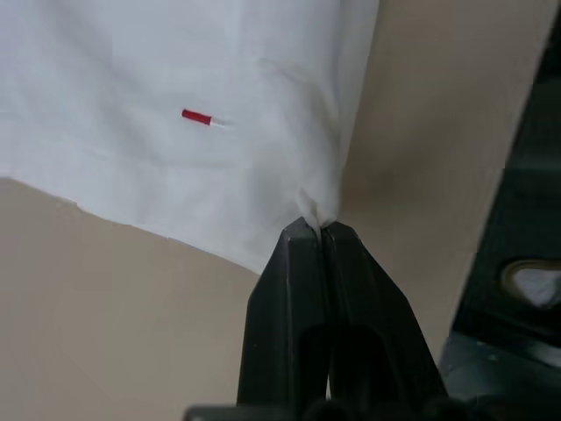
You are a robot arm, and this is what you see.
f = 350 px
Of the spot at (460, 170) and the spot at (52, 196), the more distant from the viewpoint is the spot at (52, 196).
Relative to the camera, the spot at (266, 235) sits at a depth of 11.1 centimeters.
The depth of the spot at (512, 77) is 10.2 centimeters.
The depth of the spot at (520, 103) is 10.3 centimeters.
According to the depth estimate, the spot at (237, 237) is 12.0 centimeters from the camera.
